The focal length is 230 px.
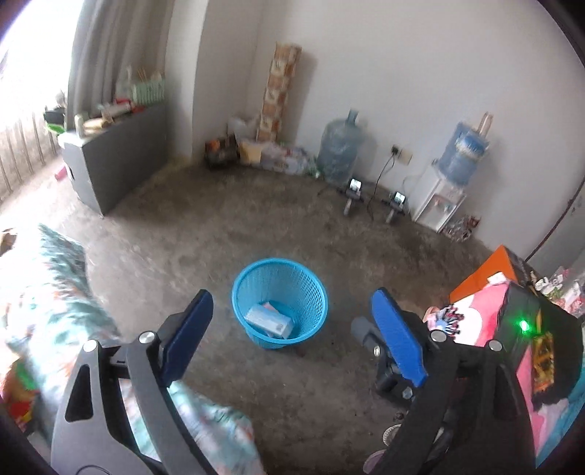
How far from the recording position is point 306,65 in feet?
4.036

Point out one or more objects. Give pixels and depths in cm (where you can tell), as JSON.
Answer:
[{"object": "light blue medicine box", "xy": [269, 322], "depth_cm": 66.9}, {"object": "blue mesh basket", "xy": [241, 285]}, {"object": "grey cabinet", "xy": [117, 154], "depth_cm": 79.4}, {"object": "floral-patterned cloth", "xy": [48, 292]}, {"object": "dispenser", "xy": [442, 201], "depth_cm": 127.0}]

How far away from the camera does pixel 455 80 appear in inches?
37.01

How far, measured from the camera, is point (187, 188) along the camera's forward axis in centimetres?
111.0

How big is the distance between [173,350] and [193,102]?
4.437 feet

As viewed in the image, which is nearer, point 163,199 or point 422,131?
point 163,199

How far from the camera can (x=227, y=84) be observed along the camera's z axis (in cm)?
120.8

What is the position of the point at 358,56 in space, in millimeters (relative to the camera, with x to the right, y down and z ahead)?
(427, -1154, 1095)

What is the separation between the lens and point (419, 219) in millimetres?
1423

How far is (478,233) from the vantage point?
4.902 ft

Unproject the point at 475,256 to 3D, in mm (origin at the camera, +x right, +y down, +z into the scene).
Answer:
(1455, 194, 1363)

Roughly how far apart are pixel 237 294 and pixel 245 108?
1539mm

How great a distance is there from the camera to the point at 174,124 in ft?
3.731

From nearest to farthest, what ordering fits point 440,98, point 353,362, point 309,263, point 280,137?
1. point 353,362
2. point 309,263
3. point 440,98
4. point 280,137

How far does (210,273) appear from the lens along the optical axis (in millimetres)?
813

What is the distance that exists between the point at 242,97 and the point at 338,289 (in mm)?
1486

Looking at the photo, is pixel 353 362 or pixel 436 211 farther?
pixel 436 211

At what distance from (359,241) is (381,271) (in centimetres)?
19.7
